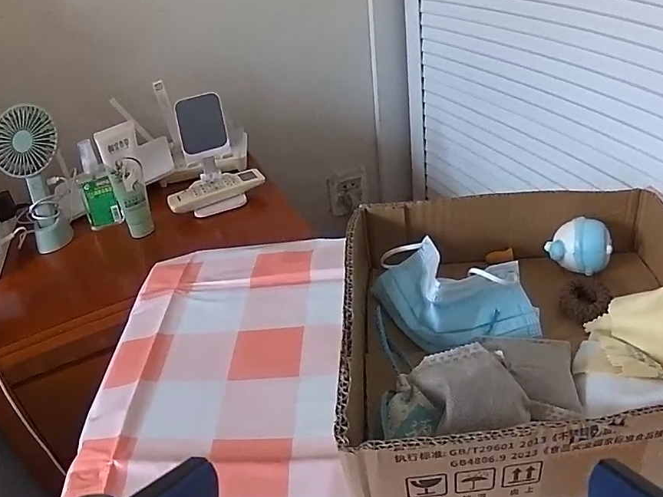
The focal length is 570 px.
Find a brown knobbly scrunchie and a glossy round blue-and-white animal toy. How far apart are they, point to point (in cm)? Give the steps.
Brown knobbly scrunchie: at (582, 299), depth ≈ 43.3 cm
Glossy round blue-and-white animal toy: at (582, 247), depth ≈ 43.7 cm
Difference across the image ≈ 4.2 cm
Depth difference = 43.7 - 43.3 = 0.4 cm
Total distance = √(difference across the image² + depth difference²) = √(4.2² + 0.4²) = 4.2 cm
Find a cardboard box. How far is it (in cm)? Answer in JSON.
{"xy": [522, 469], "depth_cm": 27.7}
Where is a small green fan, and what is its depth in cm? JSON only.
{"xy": [24, 133], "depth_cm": 61.7}
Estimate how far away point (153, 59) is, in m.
0.815
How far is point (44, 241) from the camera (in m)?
0.690
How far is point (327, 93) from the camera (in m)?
1.003
